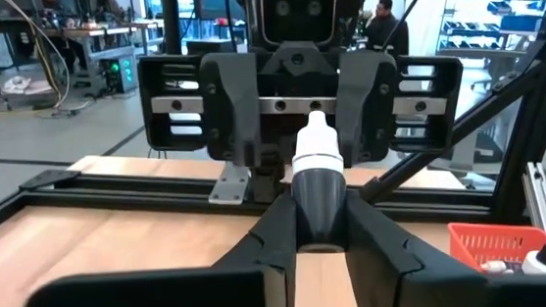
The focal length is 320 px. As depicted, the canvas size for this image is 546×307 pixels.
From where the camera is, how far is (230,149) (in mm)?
179

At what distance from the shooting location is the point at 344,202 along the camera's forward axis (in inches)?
3.84

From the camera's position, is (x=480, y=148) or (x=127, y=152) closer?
(x=480, y=148)

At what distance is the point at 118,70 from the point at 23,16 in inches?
40.11

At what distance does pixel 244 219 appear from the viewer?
1.547ft

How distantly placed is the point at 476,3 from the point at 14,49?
17.786ft

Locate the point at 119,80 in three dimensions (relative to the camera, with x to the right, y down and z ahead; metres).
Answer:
(-1.984, -0.938, 4.179)

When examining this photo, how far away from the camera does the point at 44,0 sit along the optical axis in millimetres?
3700

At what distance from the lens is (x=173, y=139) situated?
198 mm

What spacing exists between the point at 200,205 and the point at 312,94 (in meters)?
0.340

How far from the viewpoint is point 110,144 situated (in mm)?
2847

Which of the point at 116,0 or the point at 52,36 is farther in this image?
the point at 116,0

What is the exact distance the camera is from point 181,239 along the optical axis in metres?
0.430

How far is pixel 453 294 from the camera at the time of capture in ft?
0.136

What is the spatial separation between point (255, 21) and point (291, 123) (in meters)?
0.064

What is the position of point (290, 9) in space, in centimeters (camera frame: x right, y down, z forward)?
(1.0, -8.4, 18.3)

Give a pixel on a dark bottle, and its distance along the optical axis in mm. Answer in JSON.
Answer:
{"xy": [318, 180], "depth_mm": 94}

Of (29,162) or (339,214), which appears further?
(29,162)
